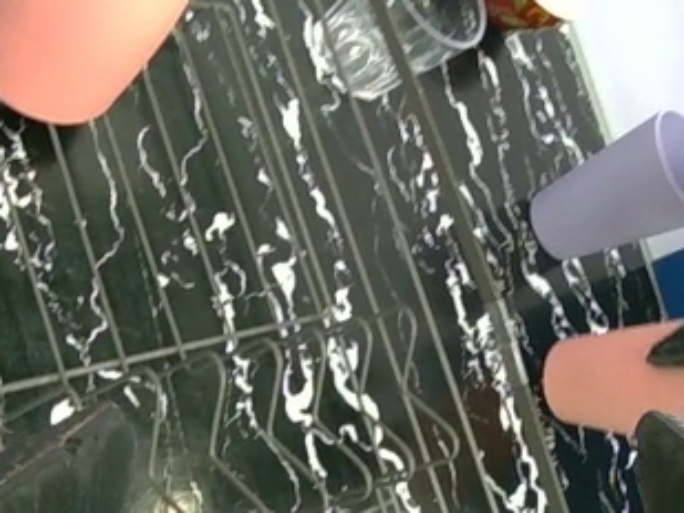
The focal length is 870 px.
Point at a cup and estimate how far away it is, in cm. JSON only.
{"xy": [649, 184], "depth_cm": 60.5}
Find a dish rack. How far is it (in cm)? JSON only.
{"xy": [198, 259], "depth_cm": 46.4}
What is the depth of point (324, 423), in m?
0.489
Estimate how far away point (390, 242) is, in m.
0.572
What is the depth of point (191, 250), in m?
0.463
